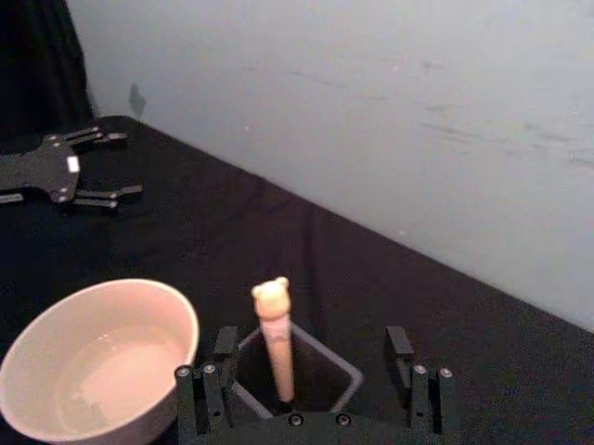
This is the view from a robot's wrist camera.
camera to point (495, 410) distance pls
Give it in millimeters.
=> 306 mm.
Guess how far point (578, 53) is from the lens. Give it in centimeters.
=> 29.3 cm.
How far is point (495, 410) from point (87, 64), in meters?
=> 1.005 m.
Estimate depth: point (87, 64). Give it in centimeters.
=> 85.1 cm.
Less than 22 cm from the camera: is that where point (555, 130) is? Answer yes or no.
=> No.
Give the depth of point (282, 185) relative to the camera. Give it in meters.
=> 0.596 m.
